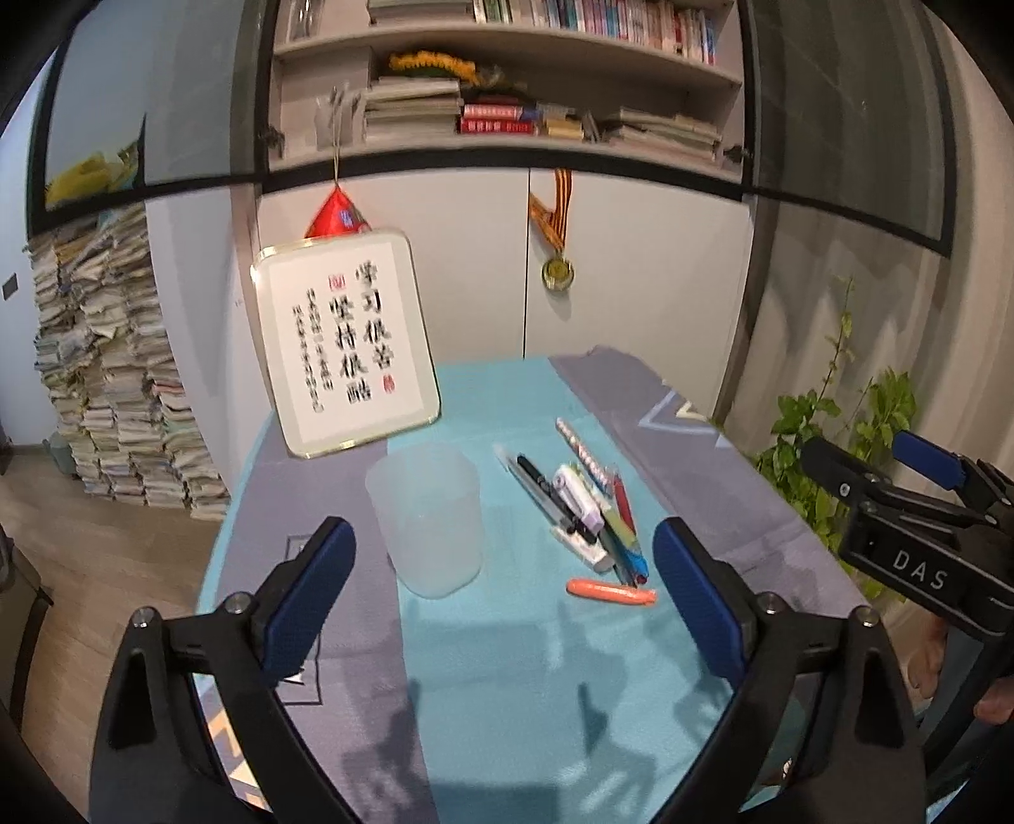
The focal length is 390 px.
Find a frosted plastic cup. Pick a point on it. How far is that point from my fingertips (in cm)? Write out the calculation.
Where the fingertips would meet: at (508, 515), depth ≈ 13.1 cm
Frosted plastic cup: at (424, 490), depth ≈ 27.9 cm
Forward = object depth - fingertip depth = 27.9 - 13.1 = 14.8 cm
Right of the fingertips ≈ -6.2 cm
Down from the fingertips ≈ 2.2 cm
Straight-line distance = √(forward² + right² + down²) = √(14.8² + (-6.2)² + 2.2²) = 16.2 cm
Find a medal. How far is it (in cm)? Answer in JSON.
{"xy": [558, 273], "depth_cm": 70.3}
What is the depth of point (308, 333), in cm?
38.6
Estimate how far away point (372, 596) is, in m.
0.264
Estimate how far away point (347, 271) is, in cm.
39.9
